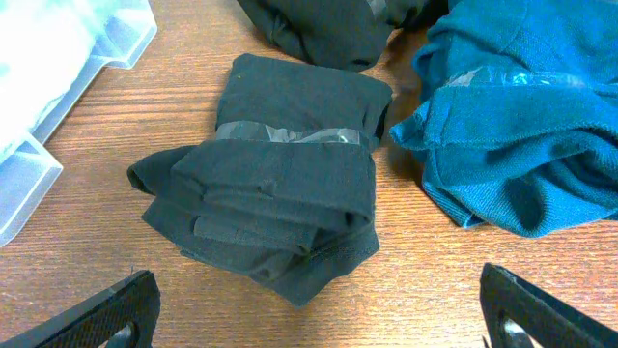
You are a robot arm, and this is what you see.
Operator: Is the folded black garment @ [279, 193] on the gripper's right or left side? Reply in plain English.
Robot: Measured against the claw, the folded black garment @ [279, 193] lies left.
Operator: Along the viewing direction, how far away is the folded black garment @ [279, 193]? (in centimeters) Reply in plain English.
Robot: Measured from the camera, the folded black garment @ [279, 193] is 15.9 cm away.
